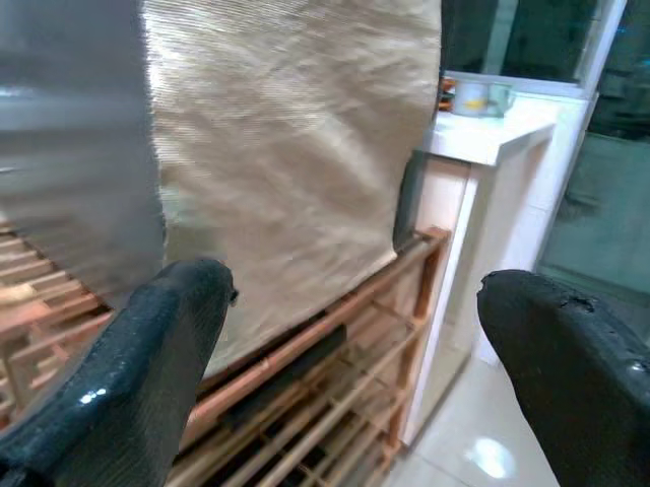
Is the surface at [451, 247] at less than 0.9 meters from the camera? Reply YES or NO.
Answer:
YES.
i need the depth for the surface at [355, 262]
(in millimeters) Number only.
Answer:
449
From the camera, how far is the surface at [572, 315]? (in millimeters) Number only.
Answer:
71
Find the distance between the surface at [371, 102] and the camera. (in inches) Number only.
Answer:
14.4
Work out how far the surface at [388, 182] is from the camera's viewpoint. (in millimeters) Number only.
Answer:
458
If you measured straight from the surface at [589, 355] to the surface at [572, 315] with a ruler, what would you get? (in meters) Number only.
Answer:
0.008
